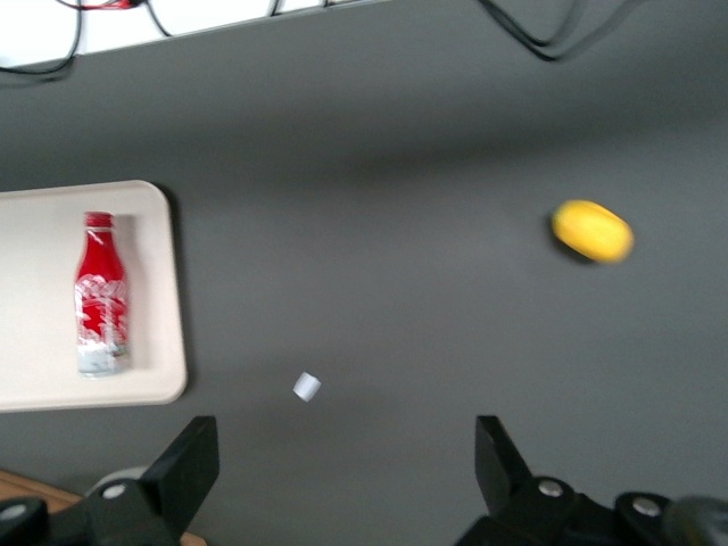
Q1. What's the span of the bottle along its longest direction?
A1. 7.6 in

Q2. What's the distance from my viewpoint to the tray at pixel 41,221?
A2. 21.5 in

